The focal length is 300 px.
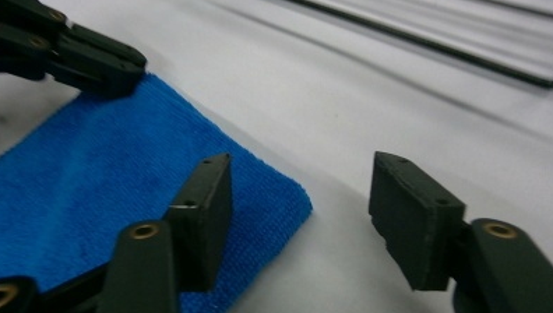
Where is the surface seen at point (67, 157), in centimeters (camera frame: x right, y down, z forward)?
(-11.1, 0.0, 16.0)

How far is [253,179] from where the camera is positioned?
109mm

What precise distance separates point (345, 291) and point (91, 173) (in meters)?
0.119

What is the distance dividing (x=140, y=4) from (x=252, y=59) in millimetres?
124

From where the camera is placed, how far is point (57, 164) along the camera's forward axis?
0.525 feet

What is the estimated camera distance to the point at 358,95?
0.502 ft

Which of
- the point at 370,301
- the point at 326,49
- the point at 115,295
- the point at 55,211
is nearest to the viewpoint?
the point at 115,295

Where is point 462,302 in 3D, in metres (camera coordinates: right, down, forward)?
(0.041, 0.032, 0.066)

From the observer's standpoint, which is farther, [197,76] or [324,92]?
[197,76]

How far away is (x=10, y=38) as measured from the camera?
0.428 ft

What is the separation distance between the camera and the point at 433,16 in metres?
0.171

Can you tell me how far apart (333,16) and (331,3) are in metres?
0.012

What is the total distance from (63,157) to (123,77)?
53 mm

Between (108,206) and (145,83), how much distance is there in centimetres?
8.2

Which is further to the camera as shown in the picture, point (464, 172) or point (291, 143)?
point (291, 143)

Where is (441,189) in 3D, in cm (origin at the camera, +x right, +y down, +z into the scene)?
(4.1, 0.8, 7.4)

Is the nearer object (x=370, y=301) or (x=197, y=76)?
(x=370, y=301)

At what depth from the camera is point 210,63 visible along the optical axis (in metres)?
0.186

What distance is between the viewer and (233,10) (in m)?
0.209

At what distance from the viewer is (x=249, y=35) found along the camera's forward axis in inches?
7.57

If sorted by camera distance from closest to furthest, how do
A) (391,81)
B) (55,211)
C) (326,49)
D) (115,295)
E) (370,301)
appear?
(115,295)
(370,301)
(55,211)
(391,81)
(326,49)

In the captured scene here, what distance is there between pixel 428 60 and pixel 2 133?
0.257m

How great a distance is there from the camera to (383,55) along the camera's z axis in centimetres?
16.4
